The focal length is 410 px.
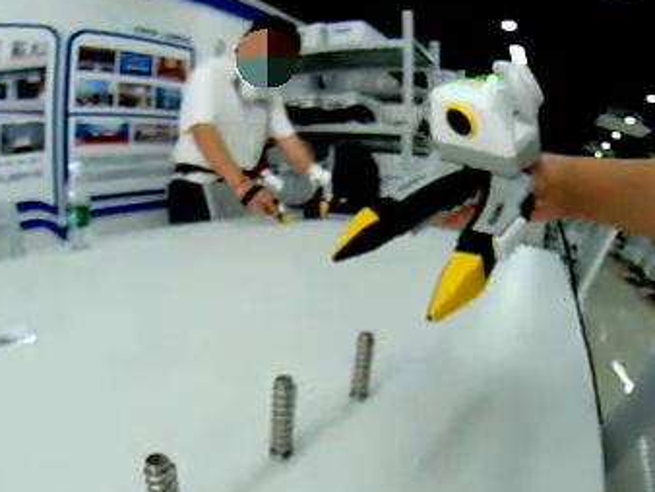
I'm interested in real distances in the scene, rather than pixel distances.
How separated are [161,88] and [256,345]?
95.04 inches

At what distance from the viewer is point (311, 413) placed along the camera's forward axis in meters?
0.295

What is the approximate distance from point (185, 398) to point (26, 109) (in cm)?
208.5

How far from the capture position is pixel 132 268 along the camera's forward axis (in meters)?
0.715

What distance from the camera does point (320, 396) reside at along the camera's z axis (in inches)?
12.66

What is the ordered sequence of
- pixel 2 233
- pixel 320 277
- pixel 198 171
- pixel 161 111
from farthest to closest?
pixel 161 111 → pixel 198 171 → pixel 2 233 → pixel 320 277

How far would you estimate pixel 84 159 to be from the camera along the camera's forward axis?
196.2cm

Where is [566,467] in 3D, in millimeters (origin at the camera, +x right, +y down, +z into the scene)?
(188, 150, 239)

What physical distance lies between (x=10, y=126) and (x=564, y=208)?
87.04 inches

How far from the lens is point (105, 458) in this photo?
21.2 centimetres

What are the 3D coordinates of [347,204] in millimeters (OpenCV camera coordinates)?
(120, -244, 2392)

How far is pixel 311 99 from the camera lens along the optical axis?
261.0cm

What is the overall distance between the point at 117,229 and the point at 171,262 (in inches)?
67.41

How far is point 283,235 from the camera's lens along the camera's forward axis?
3.803ft

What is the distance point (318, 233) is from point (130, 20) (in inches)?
76.51

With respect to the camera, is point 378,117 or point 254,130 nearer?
point 254,130

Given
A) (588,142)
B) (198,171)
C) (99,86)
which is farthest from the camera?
(588,142)

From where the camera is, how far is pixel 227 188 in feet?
5.057

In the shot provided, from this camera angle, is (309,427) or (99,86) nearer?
(309,427)

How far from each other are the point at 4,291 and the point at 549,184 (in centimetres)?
77.3

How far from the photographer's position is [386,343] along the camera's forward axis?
17.37 inches

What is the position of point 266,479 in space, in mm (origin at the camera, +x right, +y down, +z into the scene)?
(-34, 140, 217)

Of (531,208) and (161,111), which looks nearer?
(531,208)
